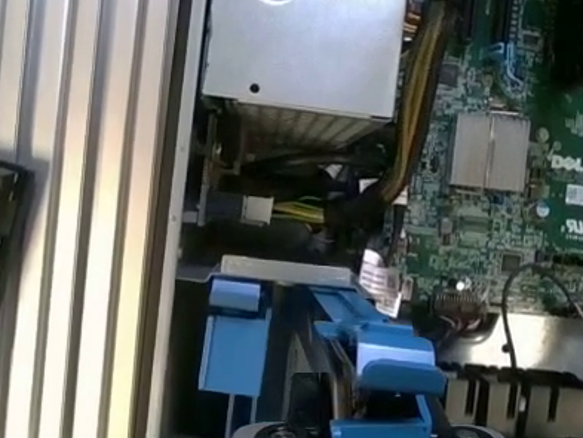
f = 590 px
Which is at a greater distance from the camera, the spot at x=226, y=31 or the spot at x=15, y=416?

the spot at x=15, y=416

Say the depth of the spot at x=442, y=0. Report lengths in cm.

26 cm

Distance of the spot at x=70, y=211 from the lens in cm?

35 cm

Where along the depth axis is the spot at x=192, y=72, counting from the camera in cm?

18 cm

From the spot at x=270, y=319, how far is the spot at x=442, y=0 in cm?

16 cm

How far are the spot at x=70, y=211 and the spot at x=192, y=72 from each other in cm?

20 cm

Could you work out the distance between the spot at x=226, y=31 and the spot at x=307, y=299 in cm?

9 cm

